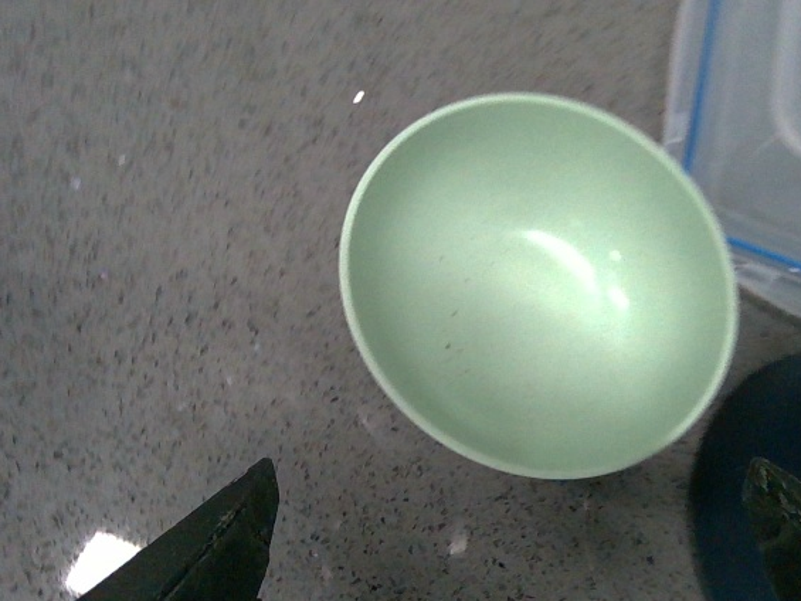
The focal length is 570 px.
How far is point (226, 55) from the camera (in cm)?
24.6
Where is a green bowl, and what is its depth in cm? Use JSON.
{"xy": [539, 284], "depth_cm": 23.0}
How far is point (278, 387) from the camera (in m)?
0.212
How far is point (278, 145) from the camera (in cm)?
23.9
